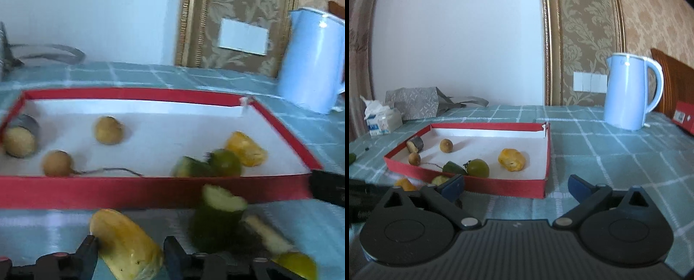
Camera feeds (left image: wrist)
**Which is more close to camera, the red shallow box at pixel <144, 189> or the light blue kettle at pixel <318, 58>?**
The red shallow box.

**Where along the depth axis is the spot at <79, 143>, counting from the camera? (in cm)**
27.2 cm.

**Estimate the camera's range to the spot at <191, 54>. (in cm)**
74.3 cm.

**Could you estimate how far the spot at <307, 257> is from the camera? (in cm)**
14.6 cm.

